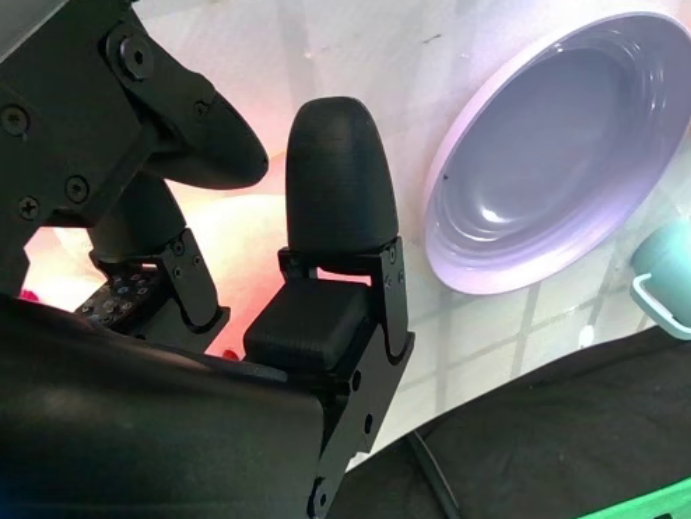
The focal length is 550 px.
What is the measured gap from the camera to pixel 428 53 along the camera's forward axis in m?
0.281

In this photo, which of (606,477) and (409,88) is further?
(606,477)

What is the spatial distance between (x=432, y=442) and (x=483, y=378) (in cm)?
32.0

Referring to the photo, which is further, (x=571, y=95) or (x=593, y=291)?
(x=593, y=291)

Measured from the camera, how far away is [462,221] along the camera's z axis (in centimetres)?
36.0

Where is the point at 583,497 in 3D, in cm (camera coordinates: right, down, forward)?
(33.9, 33.9, 77.5)

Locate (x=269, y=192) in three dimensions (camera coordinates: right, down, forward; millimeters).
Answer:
(-39, -35, 286)

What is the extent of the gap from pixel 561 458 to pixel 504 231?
57.0 centimetres

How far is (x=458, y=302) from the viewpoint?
16.85 inches

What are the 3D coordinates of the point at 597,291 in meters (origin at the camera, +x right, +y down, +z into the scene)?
(0.232, 0.030, 0.509)

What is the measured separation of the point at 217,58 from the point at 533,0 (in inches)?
6.67

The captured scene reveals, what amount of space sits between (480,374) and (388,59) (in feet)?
1.131

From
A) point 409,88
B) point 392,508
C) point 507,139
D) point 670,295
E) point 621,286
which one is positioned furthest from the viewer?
point 392,508

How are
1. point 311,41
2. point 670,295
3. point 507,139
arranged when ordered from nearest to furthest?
point 311,41 → point 507,139 → point 670,295

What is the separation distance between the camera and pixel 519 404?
86.4 cm

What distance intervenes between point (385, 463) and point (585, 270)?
0.443 metres

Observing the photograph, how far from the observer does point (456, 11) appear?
0.895 ft

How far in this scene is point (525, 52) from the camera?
0.929 ft

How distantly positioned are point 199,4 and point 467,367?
39.0 cm

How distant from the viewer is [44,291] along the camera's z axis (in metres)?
0.259

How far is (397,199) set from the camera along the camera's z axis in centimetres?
33.7

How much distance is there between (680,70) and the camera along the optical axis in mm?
315

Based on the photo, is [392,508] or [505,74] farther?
[392,508]
